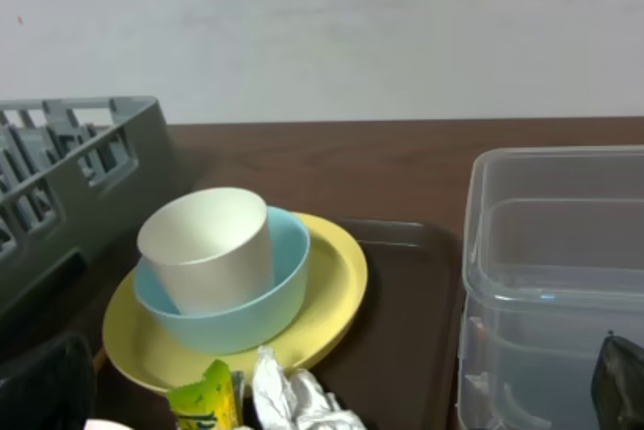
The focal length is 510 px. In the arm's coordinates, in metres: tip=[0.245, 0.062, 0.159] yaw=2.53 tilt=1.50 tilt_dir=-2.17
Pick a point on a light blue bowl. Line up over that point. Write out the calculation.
Light blue bowl: at (284, 291)
Spot straight below the gripper: below the picture
Offset right in the picture ~ -0.055 m
Offset up in the picture ~ 0.176 m
Picture right, in the arm's axes = (cos(yaw), sin(yaw)) = (cos(2.53), sin(2.53)) = (-0.819, 0.574)
Picture up, in the arm's axes = (-sin(yaw), cos(yaw)) = (-0.574, -0.819)
Move = offset right * picture right + offset up * picture up = -0.055 * (-0.819, 0.574) + 0.176 * (-0.574, -0.819) = (-0.056, -0.176) m
New position = tip + move = (0.245, 0.062) + (-0.056, -0.176) = (0.189, -0.114) m
Length of the move = sqrt((-0.056)**2 + (-0.176)**2) = 0.185 m
Lined up to begin with (within 0.02 m)? 0.185 >= 0.02, so no
